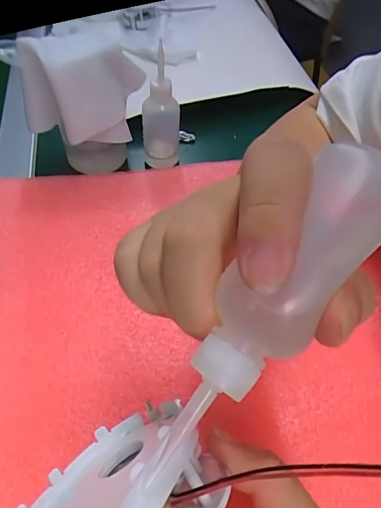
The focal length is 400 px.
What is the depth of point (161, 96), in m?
0.362
